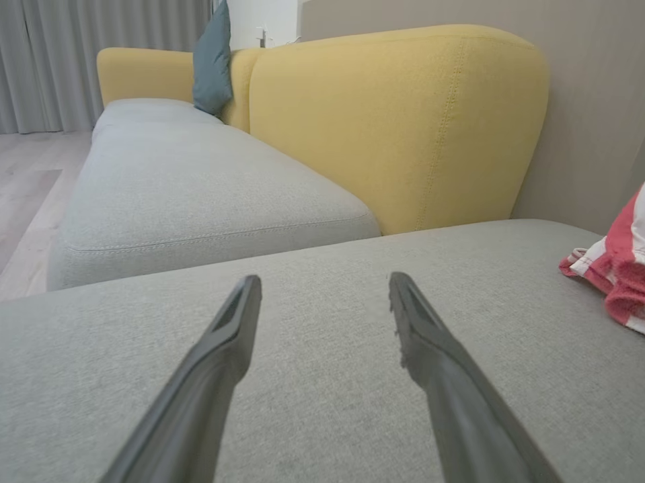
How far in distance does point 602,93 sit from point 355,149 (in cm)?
47.8

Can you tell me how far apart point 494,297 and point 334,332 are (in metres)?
0.167

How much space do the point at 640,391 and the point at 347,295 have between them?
226mm

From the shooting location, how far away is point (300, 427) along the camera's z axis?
0.579ft

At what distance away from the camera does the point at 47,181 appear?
1658 mm

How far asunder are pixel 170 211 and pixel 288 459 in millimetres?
450

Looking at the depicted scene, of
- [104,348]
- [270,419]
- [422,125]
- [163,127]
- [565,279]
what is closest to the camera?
[270,419]

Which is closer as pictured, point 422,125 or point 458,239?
point 458,239

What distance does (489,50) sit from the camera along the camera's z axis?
549mm

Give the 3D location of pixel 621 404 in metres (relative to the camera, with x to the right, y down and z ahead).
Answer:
(0.202, 0.110, 0.207)

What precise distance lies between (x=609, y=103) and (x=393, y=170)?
40.6cm

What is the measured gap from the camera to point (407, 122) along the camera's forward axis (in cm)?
61.6

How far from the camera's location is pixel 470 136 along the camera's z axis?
0.585 meters

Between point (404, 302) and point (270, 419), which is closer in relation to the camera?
point (404, 302)

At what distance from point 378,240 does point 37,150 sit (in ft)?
9.234

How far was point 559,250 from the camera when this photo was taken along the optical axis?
443 millimetres

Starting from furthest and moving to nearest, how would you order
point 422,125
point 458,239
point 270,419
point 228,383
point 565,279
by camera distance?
point 422,125, point 458,239, point 565,279, point 270,419, point 228,383

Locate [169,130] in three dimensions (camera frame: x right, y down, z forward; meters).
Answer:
(-0.509, -0.370, 1.103)

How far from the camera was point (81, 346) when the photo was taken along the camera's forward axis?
22.4 centimetres

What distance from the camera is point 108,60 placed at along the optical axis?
7.144 feet

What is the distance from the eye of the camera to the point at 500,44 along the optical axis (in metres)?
0.560

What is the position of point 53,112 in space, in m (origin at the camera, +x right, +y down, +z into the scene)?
(-2.340, -1.127, 2.812)

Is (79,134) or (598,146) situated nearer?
(598,146)
